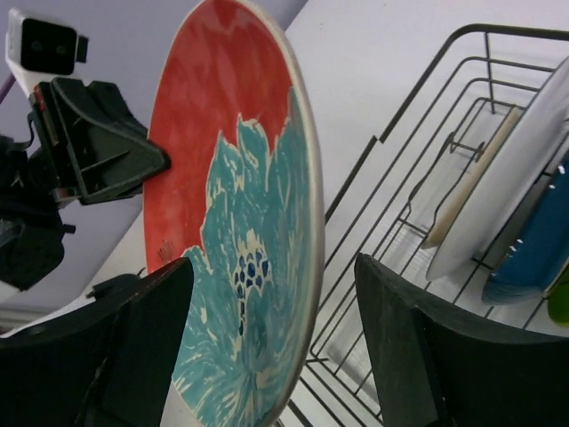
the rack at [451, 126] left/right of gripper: Right.
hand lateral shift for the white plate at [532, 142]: 15.7 centimetres right.
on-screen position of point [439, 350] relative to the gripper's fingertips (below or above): Below.
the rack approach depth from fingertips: 28.2 centimetres.
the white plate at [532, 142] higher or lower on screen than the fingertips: Higher.
